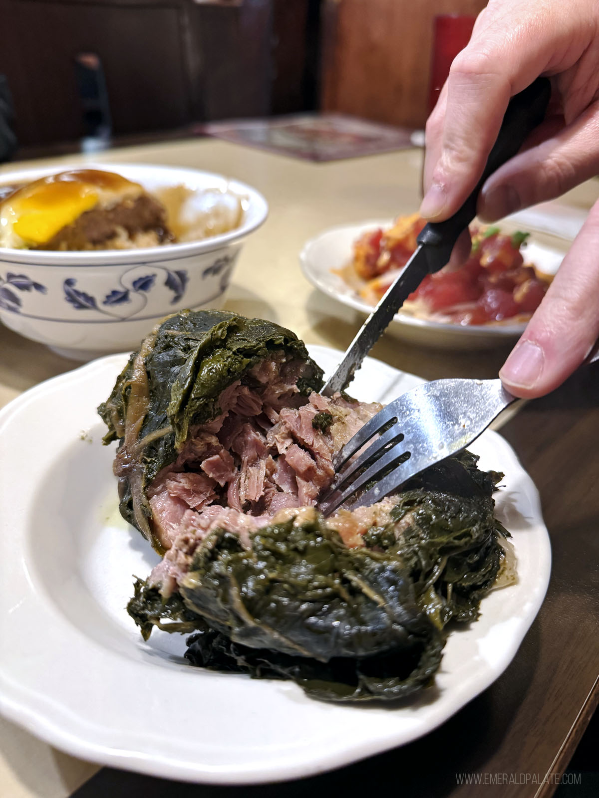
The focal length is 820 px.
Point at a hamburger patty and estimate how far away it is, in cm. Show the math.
Pixel: (115, 227)
Endpoints: (42, 247), (164, 216)
Apparent span = sqrt((164 - 42)**2 + (247 - 216)**2) = 126 px
Actual span ~ 7.0 cm
Distance from the camera = focal length * actual span / apparent span = 820 * 7.0 / 126 = 45.6 cm
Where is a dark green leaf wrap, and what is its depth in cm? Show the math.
Pixel: (343, 593)
Endpoints: (145, 631), (499, 548)
Apparent span = sqrt((499 - 145)**2 + (631 - 548)**2) = 364 px
Actual span ~ 12.3 cm
Distance from the camera = focal length * actual span / apparent span = 820 * 12.3 / 364 = 27.7 cm
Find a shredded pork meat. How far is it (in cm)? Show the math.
Pixel: (254, 469)
Endpoints: (155, 536), (379, 405)
Apparent span = sqrt((379 - 155)**2 + (536 - 405)**2) = 259 px
Actual span ~ 10.2 cm
Distance from the camera = focal length * actual span / apparent span = 820 * 10.2 / 259 = 32.3 cm
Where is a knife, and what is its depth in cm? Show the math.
Pixel: (443, 231)
Endpoints: (328, 396), (549, 82)
Apparent span = sqrt((549 - 328)**2 + (396 - 82)**2) = 384 px
Actual span ~ 17.6 cm
Distance from the camera = focal length * actual span / apparent span = 820 * 17.6 / 384 = 37.6 cm
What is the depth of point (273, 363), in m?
0.330
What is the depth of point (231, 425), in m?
0.334
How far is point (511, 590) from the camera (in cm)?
29.0
